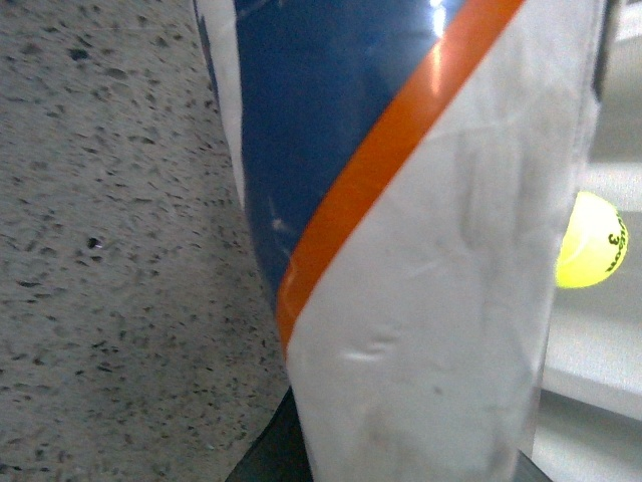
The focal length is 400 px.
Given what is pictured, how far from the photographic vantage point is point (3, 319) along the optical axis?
8.6 centimetres

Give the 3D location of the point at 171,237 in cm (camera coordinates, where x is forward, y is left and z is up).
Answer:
(11.1, 4.2, 0.2)

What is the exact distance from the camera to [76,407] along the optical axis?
0.323 feet

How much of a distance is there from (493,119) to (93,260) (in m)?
0.094

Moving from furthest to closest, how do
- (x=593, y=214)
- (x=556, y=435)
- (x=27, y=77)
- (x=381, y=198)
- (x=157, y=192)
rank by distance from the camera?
(x=556, y=435)
(x=593, y=214)
(x=157, y=192)
(x=27, y=77)
(x=381, y=198)

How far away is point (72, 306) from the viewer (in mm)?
96

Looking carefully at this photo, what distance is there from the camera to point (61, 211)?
0.092m

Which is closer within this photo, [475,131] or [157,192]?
[475,131]

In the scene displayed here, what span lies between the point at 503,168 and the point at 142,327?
96 mm

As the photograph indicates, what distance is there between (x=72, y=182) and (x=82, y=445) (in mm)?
66

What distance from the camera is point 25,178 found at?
0.087 m

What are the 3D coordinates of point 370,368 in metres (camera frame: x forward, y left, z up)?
(0.063, -0.008, -0.019)

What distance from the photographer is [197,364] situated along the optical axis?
4.77 inches

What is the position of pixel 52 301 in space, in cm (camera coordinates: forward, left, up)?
(9.3, 6.3, -1.3)

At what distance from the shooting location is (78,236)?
3.74 inches

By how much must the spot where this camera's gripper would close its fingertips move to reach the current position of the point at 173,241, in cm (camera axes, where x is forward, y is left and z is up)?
(1.2, 4.9, 2.4)

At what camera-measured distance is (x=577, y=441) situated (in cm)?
40.5

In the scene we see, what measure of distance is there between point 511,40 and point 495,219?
1.22 inches

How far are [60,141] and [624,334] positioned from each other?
459 millimetres

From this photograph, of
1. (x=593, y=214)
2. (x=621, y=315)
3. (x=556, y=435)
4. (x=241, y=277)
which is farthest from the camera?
(x=556, y=435)

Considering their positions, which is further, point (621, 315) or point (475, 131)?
point (621, 315)

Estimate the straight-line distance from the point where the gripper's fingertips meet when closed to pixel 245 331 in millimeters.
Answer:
47

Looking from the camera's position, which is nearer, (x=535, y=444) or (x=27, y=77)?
(x=27, y=77)

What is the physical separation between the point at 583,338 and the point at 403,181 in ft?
1.395

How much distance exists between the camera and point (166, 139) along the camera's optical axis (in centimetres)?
10.8

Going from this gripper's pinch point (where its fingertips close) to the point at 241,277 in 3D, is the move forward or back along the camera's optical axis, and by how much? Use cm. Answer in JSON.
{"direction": "forward", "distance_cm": 2.9}

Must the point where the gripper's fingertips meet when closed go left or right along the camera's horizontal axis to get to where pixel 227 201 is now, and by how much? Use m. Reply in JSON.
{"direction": "left", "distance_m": 0.037}
